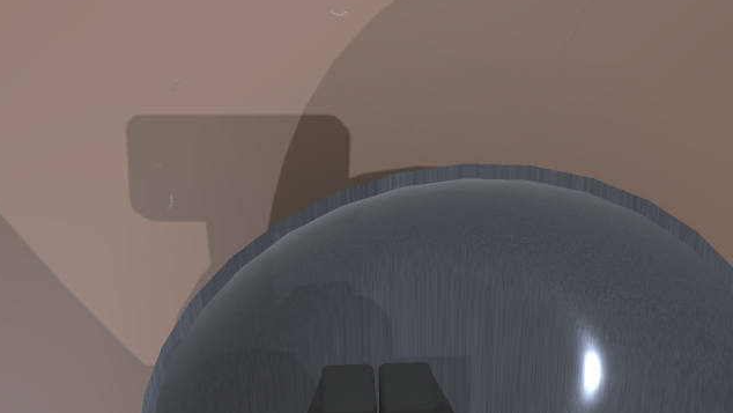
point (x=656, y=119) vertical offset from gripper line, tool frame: up by 1.6 cm
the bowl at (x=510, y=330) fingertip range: 10.3 cm
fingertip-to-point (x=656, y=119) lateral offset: right by 7.4 cm
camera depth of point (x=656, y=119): 18.5 cm
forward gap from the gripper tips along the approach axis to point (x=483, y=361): 8.5 cm
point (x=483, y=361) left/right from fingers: right by 3.6 cm
